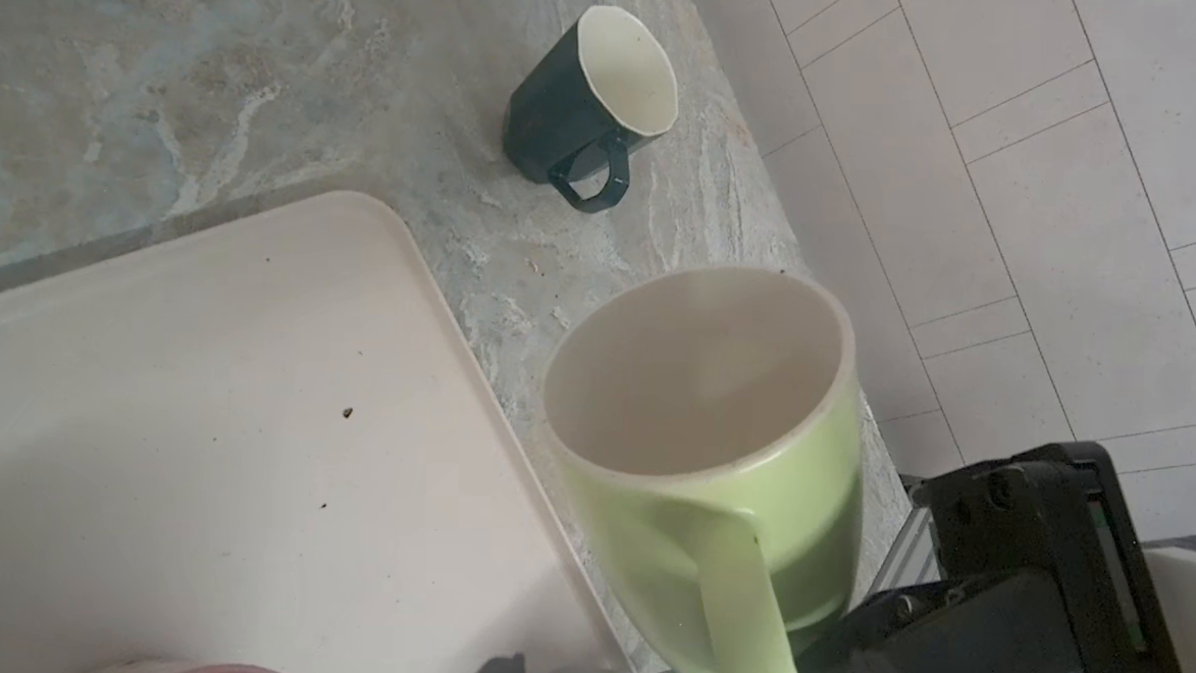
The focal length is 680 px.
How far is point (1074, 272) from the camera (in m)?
0.675
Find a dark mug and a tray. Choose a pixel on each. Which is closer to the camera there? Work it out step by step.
Dark mug: pixel (593, 103), depth: about 41.4 cm
Tray: pixel (193, 452), depth: about 31.7 cm
Compare the depths: 31.7 < 41.4
Answer: tray
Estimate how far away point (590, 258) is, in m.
0.525
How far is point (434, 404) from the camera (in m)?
0.404
